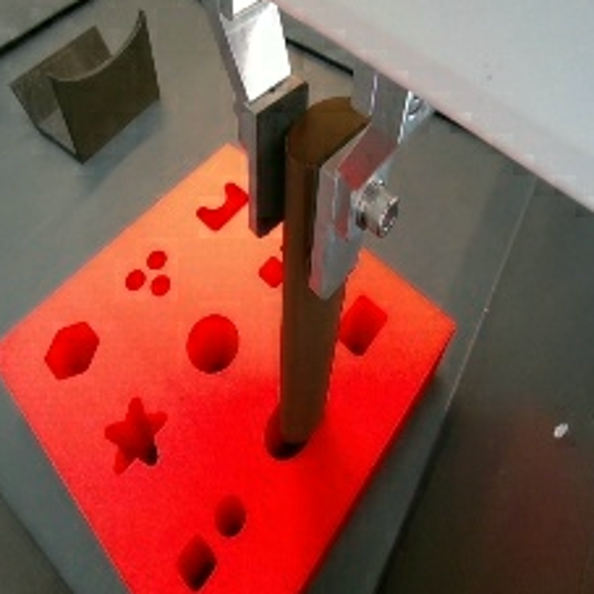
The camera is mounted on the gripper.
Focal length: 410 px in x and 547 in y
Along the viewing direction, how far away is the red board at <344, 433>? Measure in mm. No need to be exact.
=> 248 mm
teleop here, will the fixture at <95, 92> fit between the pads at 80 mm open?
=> No
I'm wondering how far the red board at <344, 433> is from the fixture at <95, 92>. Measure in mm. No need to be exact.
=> 369 mm
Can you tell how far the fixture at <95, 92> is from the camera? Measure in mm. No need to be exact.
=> 423 mm
